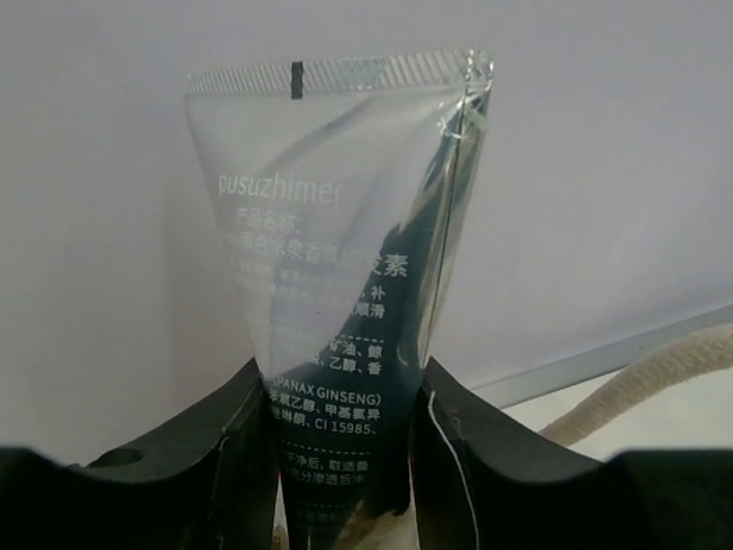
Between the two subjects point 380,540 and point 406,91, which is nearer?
point 406,91

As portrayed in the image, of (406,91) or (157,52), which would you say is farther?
(157,52)

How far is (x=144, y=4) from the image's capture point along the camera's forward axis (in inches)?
5.83

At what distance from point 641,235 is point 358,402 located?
0.299 meters

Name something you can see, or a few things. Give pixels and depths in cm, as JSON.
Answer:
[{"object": "silvery squeeze tube", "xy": [326, 201], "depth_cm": 9.2}]

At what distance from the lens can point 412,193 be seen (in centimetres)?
8.8

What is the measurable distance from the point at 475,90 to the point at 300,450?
0.072 m

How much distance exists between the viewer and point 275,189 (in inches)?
3.73

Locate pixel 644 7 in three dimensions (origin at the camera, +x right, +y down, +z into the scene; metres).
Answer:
(0.109, -0.105, 0.216)

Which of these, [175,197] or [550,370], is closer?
[175,197]

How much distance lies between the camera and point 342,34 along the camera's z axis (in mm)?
176

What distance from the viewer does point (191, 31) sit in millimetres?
158

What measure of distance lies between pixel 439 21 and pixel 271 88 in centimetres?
11.4

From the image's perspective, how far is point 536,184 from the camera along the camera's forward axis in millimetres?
266

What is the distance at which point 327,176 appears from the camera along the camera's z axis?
3.60 inches

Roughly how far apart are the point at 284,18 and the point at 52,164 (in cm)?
8.5

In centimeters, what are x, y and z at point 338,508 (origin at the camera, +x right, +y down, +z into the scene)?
(-0.6, 4.7, 10.7)

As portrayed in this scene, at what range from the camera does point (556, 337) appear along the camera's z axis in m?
0.394
